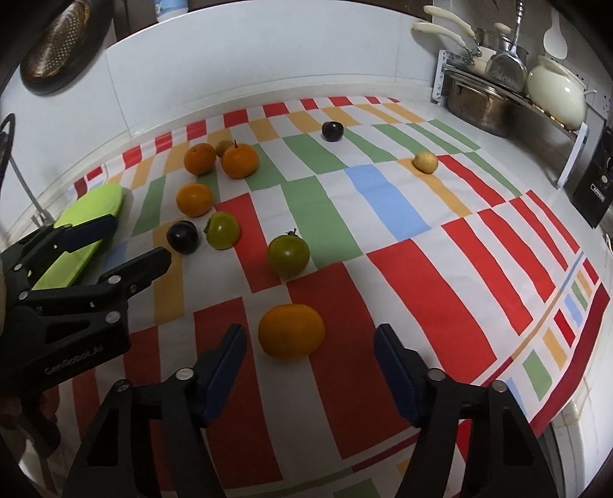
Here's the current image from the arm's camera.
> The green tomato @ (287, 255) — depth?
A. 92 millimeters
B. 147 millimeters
B.
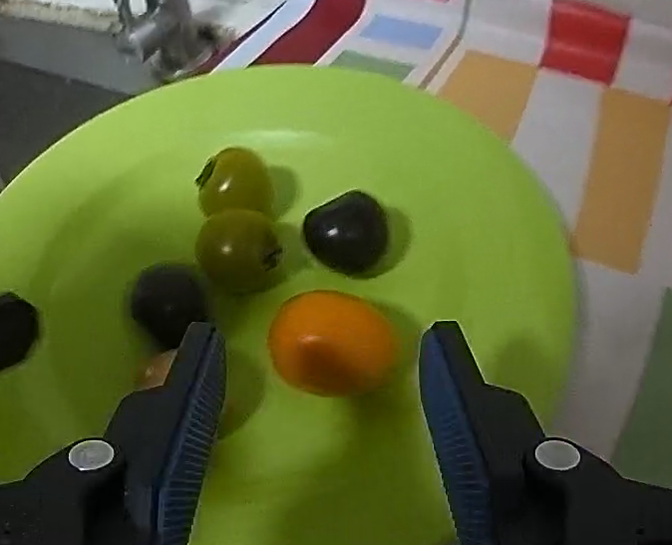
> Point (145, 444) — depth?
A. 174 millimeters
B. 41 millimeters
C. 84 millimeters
C.
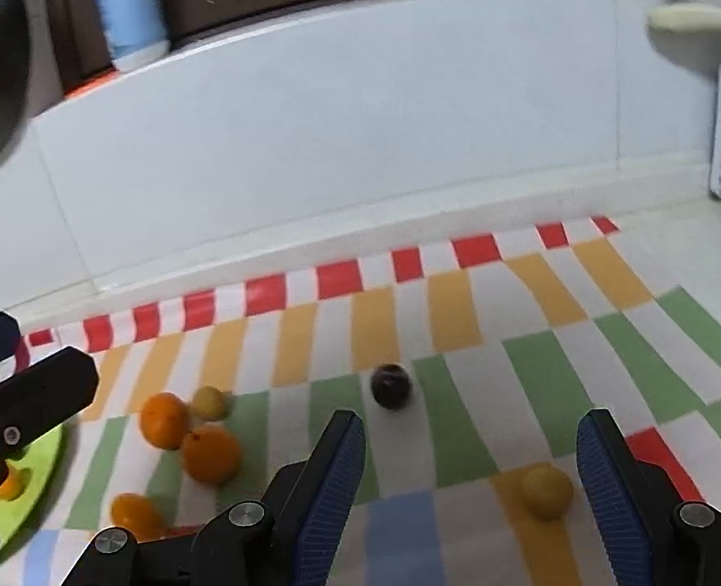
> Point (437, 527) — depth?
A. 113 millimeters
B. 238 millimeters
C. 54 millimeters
B.
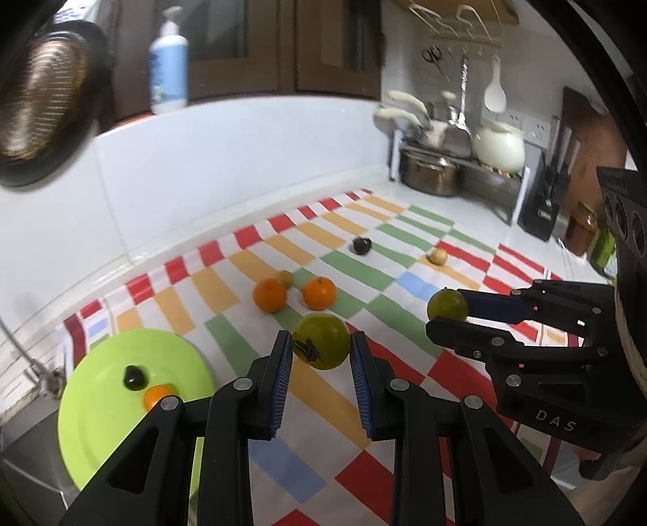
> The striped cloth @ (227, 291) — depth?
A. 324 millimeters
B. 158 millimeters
A.
